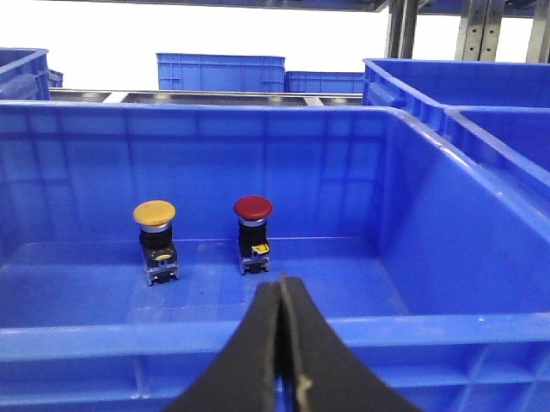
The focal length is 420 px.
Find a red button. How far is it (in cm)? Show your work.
Position in the image: (253, 208)
Edge pixels: (234, 208), (272, 208)
Size in pixels = 272 - 234 = 38 px
True size ~ 3.7 cm
Depth = focal length * true size / size in pixels = 420 * 3.7 / 38 = 40.9 cm
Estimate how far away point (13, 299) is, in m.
0.381
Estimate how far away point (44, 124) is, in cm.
40.5
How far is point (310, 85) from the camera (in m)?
1.369
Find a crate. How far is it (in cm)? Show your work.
Position in the image: (182, 72)
Edge pixels: (158, 71), (283, 74)
Size in pixels = sqrt((283 - 158)**2 + (74 - 71)**2) = 125 px
True size ~ 33.9 cm
Depth = focal length * true size / size in pixels = 420 * 33.9 / 125 = 113.9 cm
